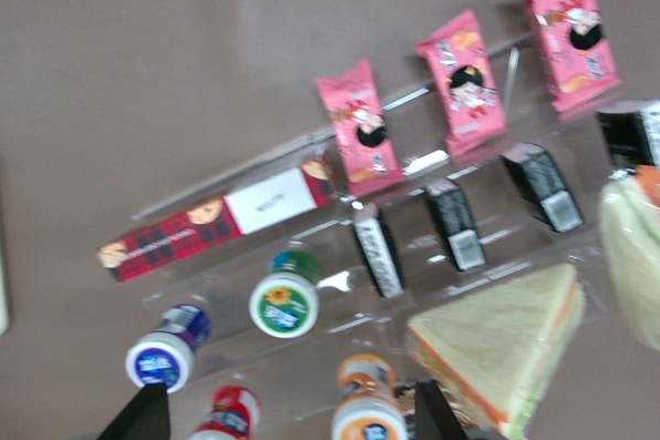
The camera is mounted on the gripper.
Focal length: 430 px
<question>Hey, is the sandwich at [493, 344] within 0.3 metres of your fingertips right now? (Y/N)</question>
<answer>Y</answer>
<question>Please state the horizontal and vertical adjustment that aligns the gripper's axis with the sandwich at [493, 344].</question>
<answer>right 0.133 metres, then down 0.042 metres</answer>
